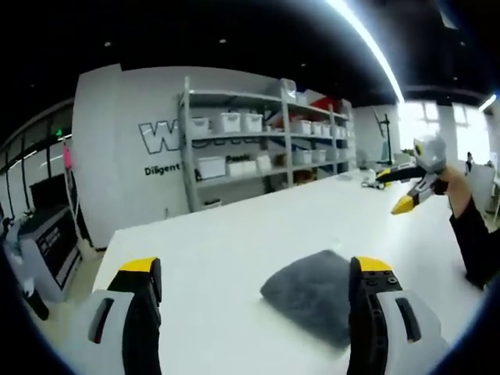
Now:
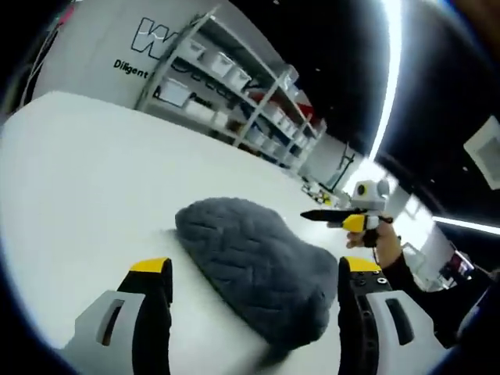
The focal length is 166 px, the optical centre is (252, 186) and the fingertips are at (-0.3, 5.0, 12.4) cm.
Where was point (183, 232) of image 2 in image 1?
[268, 300]
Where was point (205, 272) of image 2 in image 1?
[290, 316]
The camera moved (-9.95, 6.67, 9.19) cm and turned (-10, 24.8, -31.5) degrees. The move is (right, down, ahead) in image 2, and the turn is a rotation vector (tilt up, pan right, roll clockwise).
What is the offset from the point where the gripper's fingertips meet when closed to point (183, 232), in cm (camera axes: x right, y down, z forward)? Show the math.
Same point in image 1: (268, 300)
Lens distortion: too large to triangulate
Estimated depth: about 15.7 cm
Right of the camera: about -7.2 cm
Down from the camera: about 4.7 cm
From the fingertips = (right, down, depth) - fingertips = (-7.2, 4.7, 15.7) - (-0.3, 5.0, 12.4) = (-6.9, -0.3, 3.3) cm
Between the fingers? no
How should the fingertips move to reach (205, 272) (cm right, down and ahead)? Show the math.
Same point in image 1: (290, 316)
Lens distortion: too large to triangulate
Estimated depth: about 14.2 cm
Right of the camera: about -4.6 cm
Down from the camera: about 8.3 cm
From the fingertips = (right, down, depth) - fingertips = (-4.6, 8.3, 14.2) - (-0.3, 5.0, 12.4) = (-4.3, 3.3, 1.8) cm
Between the fingers? no
